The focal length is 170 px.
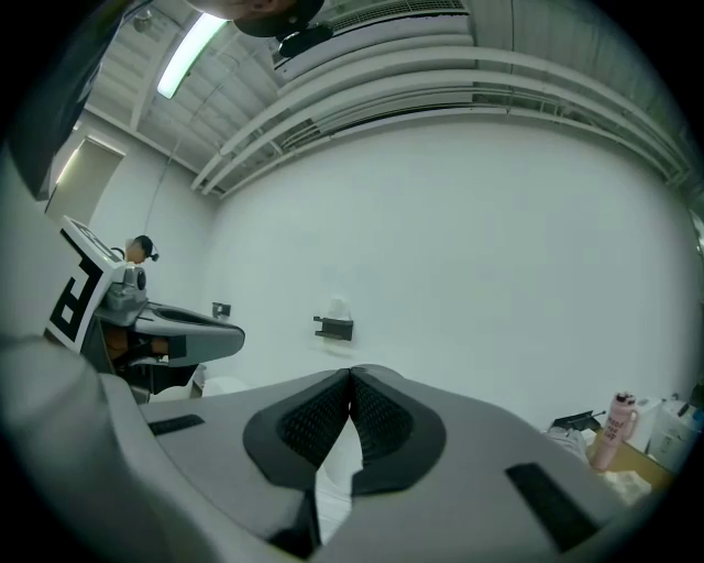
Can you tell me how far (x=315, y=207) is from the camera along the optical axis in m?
1.05

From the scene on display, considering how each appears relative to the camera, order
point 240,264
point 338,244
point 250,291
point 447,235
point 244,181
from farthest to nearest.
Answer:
1. point 244,181
2. point 240,264
3. point 250,291
4. point 338,244
5. point 447,235

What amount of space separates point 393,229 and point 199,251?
2536 mm

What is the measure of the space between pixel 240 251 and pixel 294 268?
77.1 centimetres

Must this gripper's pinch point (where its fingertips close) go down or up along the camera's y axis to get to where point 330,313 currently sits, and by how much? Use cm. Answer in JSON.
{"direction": "down", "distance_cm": 7.7}

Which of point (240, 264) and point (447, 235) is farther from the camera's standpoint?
point (240, 264)

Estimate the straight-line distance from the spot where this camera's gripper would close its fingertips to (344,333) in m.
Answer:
0.68

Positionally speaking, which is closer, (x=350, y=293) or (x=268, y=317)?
(x=350, y=293)

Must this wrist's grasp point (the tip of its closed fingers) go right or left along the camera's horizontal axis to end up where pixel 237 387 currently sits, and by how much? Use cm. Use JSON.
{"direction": "left", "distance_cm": 63.2}

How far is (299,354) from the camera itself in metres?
0.86

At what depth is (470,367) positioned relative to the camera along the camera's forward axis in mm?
537

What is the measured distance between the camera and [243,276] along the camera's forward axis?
122.8 cm

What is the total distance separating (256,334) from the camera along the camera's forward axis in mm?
1028

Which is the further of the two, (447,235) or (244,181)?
(244,181)

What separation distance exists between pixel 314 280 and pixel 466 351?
32.20 inches

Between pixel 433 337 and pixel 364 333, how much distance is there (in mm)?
303

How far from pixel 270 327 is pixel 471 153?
164.9 cm

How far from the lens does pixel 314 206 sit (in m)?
1.06

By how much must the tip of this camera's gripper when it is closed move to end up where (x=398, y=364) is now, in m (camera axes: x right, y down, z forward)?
(0.205, 0.285, 0.547)

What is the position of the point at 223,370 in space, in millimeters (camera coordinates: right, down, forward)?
(-1110, 732, 1124)

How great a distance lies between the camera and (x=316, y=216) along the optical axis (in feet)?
3.37

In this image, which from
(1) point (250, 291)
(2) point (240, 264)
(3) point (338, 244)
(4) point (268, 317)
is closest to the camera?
(3) point (338, 244)

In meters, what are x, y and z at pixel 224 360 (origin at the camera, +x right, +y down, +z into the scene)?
(-1.090, 0.641, 1.139)

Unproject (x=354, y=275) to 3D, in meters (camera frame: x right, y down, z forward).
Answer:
(0.012, -0.050, 0.826)

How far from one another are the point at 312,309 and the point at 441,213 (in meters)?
0.83

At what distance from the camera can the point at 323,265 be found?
0.91 m

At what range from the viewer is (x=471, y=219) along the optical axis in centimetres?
64.8
